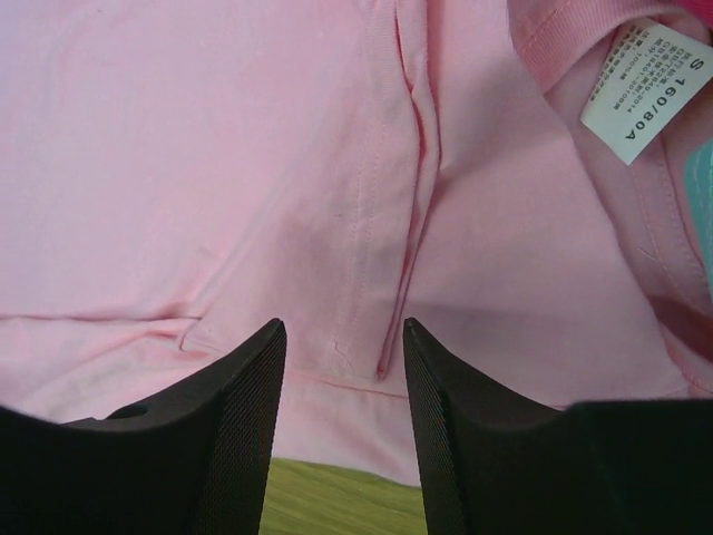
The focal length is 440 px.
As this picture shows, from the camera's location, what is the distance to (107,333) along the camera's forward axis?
0.272m

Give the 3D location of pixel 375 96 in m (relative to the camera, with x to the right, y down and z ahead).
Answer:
(0.006, -0.067, 0.169)

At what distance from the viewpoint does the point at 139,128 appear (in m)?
0.230

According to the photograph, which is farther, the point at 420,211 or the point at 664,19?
the point at 420,211

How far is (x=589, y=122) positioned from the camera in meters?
0.139

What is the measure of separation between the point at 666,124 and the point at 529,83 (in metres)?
0.042

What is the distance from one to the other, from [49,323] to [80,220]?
8.9cm

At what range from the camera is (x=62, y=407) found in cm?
30.7

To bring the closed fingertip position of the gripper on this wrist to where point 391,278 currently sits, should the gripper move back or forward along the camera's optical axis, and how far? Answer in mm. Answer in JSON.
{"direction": "forward", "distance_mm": 31}

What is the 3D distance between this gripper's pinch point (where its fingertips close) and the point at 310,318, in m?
0.055

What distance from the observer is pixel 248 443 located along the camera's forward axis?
0.101 meters

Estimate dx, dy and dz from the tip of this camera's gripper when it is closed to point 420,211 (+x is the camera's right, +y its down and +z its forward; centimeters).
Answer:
(2.9, -4.2, 1.9)

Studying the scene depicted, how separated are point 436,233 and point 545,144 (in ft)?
0.161

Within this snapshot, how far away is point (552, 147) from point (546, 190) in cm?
1.4

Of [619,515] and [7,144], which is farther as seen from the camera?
[7,144]

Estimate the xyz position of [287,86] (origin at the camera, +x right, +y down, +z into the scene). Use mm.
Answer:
(-31, -79, 187)

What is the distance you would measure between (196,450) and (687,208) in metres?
0.150

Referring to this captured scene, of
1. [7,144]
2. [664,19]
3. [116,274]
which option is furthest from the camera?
[7,144]

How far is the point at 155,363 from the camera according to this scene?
256 millimetres

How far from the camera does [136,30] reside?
21.9 cm

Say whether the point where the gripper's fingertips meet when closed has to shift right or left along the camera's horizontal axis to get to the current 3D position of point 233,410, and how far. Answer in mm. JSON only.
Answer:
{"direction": "left", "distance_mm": 20}

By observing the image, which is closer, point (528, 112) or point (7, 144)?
point (528, 112)

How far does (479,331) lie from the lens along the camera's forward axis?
6.63 inches

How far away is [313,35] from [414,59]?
50 mm

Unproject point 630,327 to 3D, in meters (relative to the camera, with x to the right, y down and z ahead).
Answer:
(0.091, 0.019, 0.146)

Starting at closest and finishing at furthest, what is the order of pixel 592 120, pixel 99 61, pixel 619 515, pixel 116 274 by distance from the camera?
pixel 619 515, pixel 592 120, pixel 99 61, pixel 116 274

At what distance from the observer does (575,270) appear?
5.91 inches
